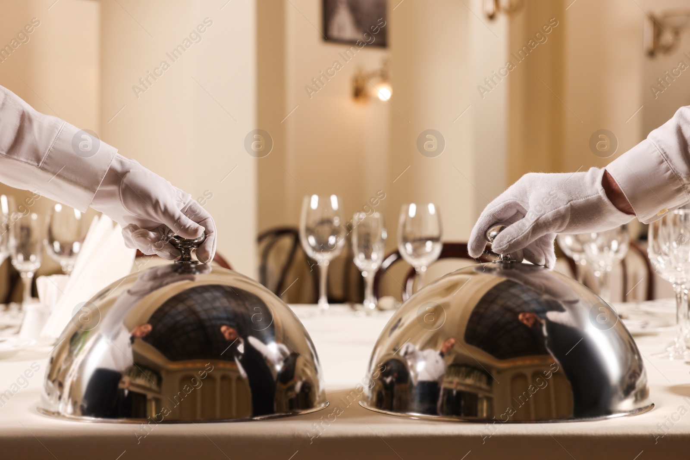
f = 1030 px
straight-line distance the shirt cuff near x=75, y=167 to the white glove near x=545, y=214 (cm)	47.1
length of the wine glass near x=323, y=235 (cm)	21.2
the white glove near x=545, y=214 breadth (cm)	9.2
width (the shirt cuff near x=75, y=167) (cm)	7.5
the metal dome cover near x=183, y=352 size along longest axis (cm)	23.7
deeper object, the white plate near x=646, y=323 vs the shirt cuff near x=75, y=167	white plate
